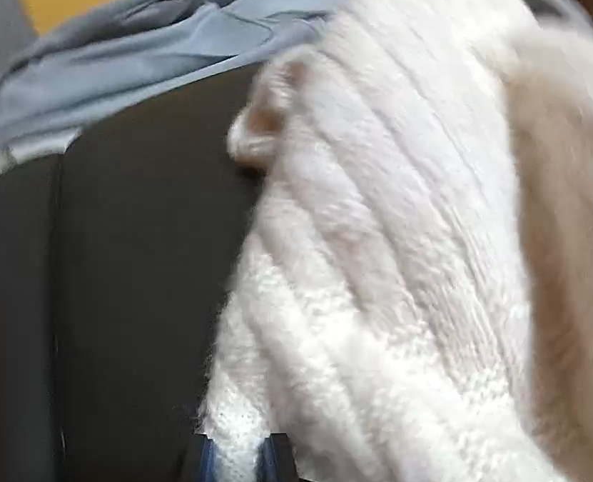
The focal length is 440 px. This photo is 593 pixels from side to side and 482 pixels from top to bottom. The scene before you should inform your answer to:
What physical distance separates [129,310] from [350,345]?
0.10 m

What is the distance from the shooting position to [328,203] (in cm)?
12.8

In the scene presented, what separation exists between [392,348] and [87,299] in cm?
13.8

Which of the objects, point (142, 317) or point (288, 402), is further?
point (142, 317)

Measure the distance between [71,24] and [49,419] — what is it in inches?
27.17

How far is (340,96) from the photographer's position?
0.15 meters

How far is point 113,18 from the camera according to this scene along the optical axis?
60.6 cm

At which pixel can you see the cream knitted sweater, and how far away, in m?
[424,276], 0.116 m

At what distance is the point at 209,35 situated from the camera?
0.60 m

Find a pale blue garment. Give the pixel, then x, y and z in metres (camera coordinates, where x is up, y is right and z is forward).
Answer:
[117,45], at (0.316, -0.259, 0.593)

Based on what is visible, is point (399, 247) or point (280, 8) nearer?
point (399, 247)

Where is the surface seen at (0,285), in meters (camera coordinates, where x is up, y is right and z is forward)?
(-0.017, -0.158, 0.197)

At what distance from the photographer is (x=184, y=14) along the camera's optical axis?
2.170ft

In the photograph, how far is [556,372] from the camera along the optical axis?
0.11 m

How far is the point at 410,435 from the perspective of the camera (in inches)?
3.61

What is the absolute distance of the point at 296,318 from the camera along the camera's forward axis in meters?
0.11

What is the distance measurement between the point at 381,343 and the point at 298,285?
0.089 ft

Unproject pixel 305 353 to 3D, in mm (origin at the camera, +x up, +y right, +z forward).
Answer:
(-28, 3, 106)

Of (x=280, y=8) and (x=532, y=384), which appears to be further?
(x=280, y=8)
